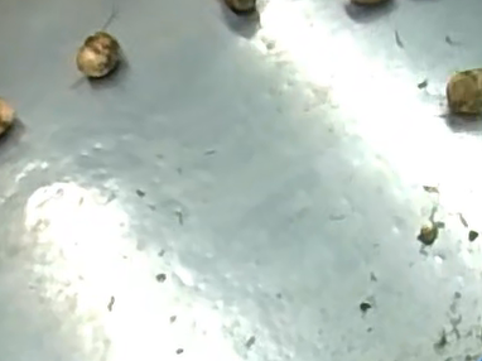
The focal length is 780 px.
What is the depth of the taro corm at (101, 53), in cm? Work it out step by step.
Opposite edges: (98, 31), (98, 80)
Real size ≈ 4.6 cm
Size in the image = 80 - 31 = 49 px
Depth = focal length * real size / size in the image = 780 * 4.6 / 49 = 73.2 cm
